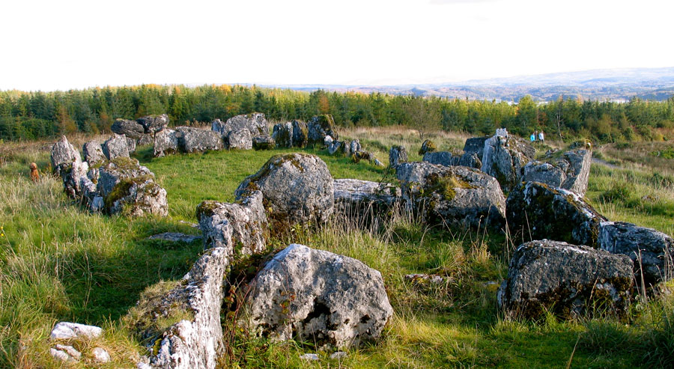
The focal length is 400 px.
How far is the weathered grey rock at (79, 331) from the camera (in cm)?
297.3
